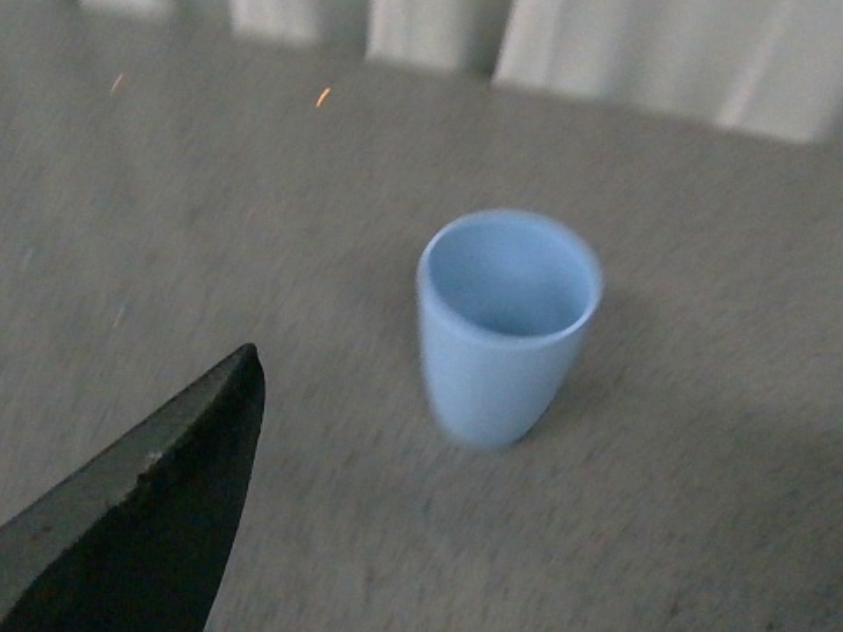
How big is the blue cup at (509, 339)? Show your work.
Real size: about 11.4 cm
Opposite edges: (509, 210), (509, 443)
Apparent size = 443 - 210 = 233 px
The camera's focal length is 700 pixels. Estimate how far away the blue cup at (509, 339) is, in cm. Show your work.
Distance from the camera = focal length * real size / apparent size = 700 * 11.4 / 233 = 34.2 cm
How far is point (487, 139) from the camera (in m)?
0.575
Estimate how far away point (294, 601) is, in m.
0.289
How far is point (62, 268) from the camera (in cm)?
41.8
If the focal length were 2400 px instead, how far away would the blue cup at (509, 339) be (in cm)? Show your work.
Distance from the camera = focal length * real size / apparent size = 2400 * 11.4 / 233 = 117.4 cm
